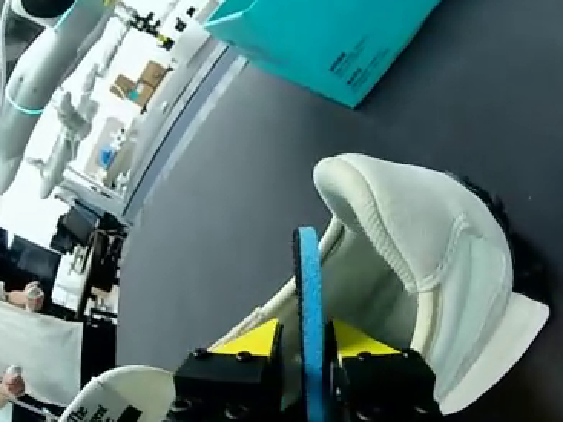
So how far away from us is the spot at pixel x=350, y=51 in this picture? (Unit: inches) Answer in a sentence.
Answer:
From the lens, the spot at pixel x=350, y=51 is about 10.1 inches away.
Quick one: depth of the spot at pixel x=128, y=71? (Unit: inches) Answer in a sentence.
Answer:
The spot at pixel x=128, y=71 has a depth from the camera of 148.1 inches.
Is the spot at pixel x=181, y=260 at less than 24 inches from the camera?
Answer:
Yes.
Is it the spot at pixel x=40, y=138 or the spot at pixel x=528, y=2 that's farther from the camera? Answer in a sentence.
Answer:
Comparing the spot at pixel x=528, y=2 and the spot at pixel x=40, y=138, the more distant object is the spot at pixel x=40, y=138.
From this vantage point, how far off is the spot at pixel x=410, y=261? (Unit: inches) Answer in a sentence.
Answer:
Relative to the camera, the spot at pixel x=410, y=261 sits at a depth of 3.1 inches.
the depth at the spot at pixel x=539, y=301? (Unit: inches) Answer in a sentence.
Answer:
Along the camera's viewing axis, the spot at pixel x=539, y=301 is 4.6 inches out.
